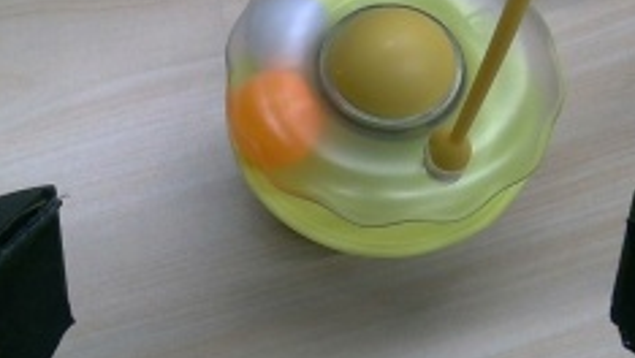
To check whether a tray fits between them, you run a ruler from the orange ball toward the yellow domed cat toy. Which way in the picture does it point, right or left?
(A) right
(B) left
(A) right

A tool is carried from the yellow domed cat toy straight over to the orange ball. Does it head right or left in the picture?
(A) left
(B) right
(A) left

